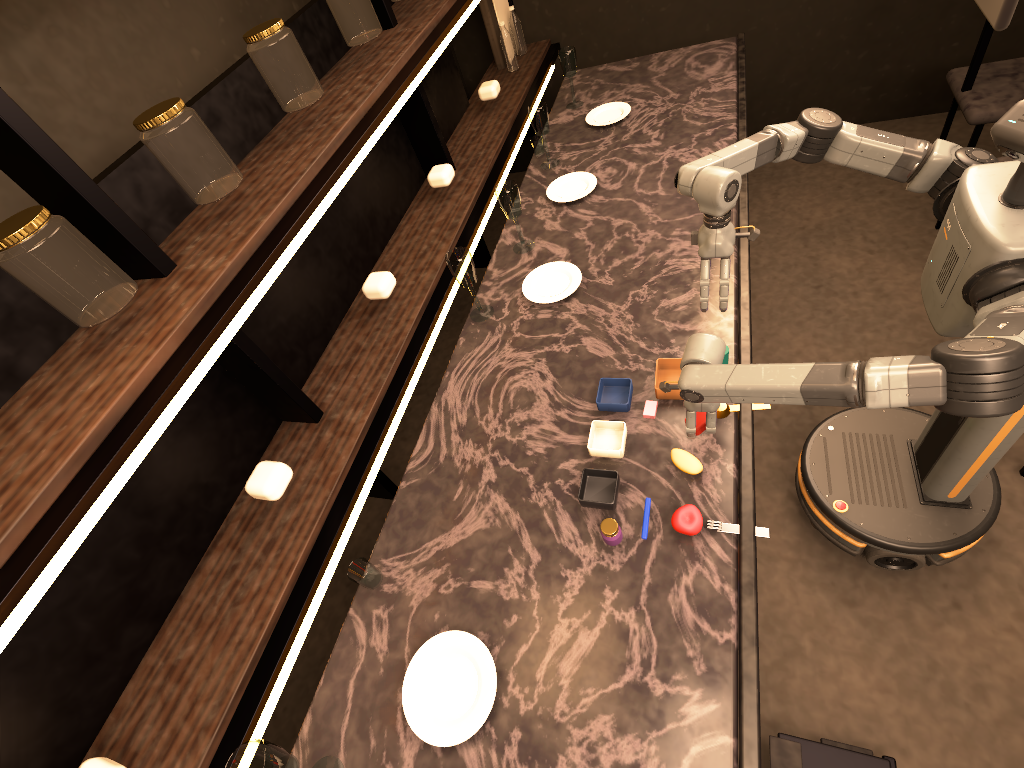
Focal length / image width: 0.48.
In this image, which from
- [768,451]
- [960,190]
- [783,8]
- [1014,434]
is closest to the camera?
[960,190]

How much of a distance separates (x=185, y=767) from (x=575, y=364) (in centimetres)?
150.6

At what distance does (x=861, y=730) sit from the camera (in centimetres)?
164.0

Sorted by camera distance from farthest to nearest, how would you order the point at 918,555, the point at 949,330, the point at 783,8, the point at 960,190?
the point at 783,8 > the point at 918,555 > the point at 949,330 > the point at 960,190

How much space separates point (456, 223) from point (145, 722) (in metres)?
2.099

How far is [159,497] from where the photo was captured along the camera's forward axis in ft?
4.909

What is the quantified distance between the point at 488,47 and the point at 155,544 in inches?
148.46

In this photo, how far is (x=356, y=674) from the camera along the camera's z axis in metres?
1.302

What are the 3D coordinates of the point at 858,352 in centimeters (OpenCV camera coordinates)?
(167.6, -15.2, 246.0)

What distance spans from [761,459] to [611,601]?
1.374 m

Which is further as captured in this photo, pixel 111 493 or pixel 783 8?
pixel 783 8

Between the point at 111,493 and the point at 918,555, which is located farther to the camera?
the point at 918,555

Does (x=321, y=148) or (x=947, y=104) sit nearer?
(x=321, y=148)

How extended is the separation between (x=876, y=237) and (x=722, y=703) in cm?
284.6

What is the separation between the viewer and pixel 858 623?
5.946 feet

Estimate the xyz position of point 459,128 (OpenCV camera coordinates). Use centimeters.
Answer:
(-31.8, -154.5, 307.6)

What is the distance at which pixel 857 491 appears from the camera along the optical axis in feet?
6.017

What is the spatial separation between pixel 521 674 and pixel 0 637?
0.966 meters

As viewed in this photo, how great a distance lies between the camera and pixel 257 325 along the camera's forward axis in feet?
5.903

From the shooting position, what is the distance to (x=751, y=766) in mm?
972

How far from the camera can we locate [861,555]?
1.938 m

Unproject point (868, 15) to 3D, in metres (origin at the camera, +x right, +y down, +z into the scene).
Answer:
(2.134, -2.206, 3.044)

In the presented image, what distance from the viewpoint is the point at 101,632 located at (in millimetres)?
1363
